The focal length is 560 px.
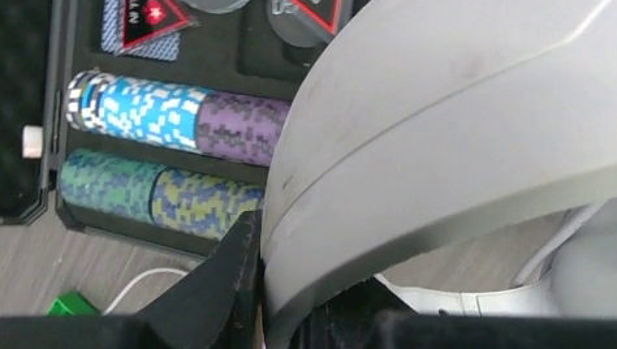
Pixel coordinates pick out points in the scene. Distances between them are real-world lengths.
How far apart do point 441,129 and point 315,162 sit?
0.081ft

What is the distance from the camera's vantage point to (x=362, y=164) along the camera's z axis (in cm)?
8.1

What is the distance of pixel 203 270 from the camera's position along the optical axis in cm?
10.0

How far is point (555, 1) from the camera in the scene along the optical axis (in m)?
0.071

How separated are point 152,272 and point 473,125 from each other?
1.275 feet

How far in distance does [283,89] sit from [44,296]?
0.942ft

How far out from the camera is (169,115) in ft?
1.075

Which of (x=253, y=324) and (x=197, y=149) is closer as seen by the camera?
(x=253, y=324)

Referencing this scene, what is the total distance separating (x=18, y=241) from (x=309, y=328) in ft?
1.441

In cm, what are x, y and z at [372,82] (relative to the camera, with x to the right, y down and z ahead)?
(1.0, -1.4, 8.8)

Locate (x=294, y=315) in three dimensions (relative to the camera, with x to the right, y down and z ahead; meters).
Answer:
(-0.002, 0.023, 0.092)

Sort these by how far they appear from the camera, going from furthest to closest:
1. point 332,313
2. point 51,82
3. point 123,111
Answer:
point 51,82 → point 123,111 → point 332,313

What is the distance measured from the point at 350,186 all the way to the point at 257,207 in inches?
9.70

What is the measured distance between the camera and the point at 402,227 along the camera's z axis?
2.86 inches

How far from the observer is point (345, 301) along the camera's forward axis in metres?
0.087

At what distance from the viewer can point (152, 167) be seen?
350mm

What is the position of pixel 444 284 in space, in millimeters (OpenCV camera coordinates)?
(87, 70, 365)

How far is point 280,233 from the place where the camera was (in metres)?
0.096

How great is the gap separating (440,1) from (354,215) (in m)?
0.035

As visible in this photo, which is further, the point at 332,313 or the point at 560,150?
the point at 332,313

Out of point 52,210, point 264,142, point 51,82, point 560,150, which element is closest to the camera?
point 560,150

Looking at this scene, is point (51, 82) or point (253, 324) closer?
point (253, 324)

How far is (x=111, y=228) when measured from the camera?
1.217 ft
